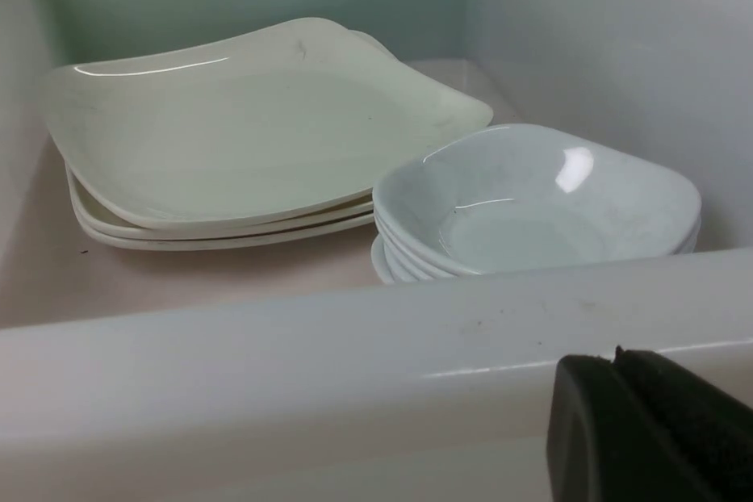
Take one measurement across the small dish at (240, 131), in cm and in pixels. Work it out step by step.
Actual size ≈ 24.8 cm
Edges: (69, 165), (449, 87)
Size in pixels = sqrt((449 - 69)^2 + (165 - 87)^2) = 388 px
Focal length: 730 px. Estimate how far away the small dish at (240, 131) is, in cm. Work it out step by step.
Distance from the camera = focal length * actual size / size in pixels = 730 * 24.8 / 388 = 46.7 cm
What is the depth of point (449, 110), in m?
0.48
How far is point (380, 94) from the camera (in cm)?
51.6
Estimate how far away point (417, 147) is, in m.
0.46
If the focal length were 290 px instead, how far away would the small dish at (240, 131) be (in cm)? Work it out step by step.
Distance from the camera = focal length * actual size / size in pixels = 290 * 24.8 / 388 = 18.5 cm
